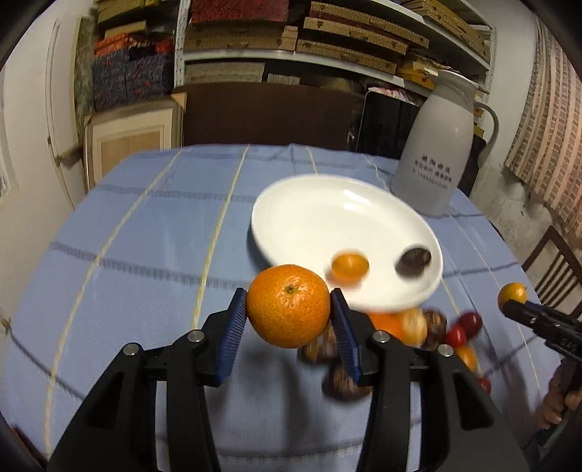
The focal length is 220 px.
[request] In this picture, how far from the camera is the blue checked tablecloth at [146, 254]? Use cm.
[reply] About 23.5 cm
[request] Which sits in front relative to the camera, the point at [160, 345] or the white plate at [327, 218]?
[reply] The point at [160, 345]
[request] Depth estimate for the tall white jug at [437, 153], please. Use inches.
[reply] About 12.5 in
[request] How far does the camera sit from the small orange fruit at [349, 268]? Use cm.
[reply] About 20.8 cm
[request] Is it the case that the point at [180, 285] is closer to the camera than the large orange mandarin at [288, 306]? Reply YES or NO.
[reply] NO
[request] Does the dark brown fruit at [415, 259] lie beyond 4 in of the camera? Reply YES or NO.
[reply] YES
